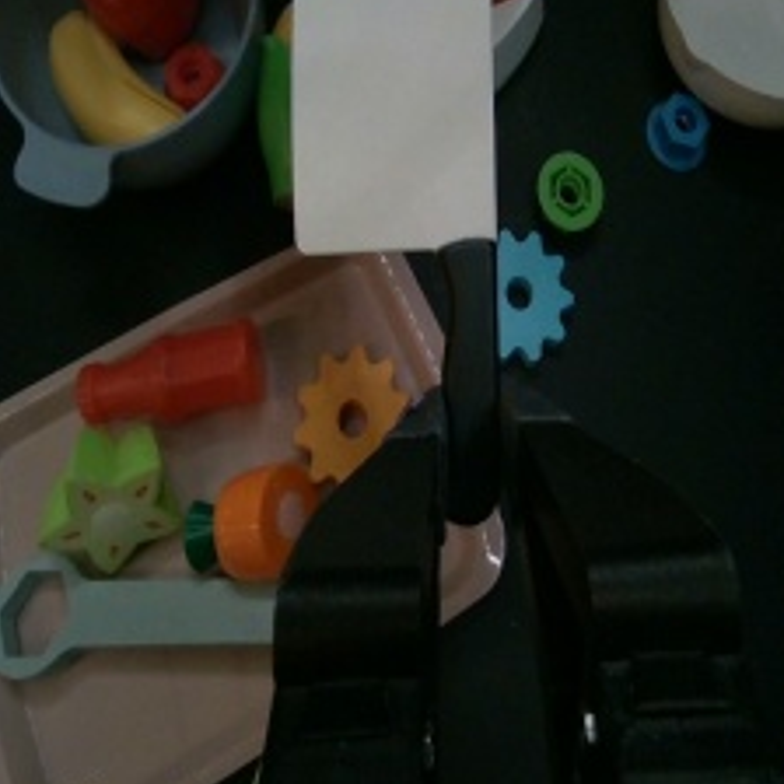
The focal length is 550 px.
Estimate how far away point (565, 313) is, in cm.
28.7
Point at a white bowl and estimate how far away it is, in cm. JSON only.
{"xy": [778, 5], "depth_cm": 33.2}
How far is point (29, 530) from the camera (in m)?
0.251
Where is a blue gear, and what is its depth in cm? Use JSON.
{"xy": [526, 292], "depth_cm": 29.3}
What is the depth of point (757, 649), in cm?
25.0
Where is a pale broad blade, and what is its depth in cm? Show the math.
Position in the image: (383, 68)
Opposite edges: (292, 77), (491, 77)
Apparent size = 491 - 292 = 199 px
True size ≈ 4.2 cm
Depth = focal length × true size / apparent size = 550 × 4.2 / 199 = 11.6 cm
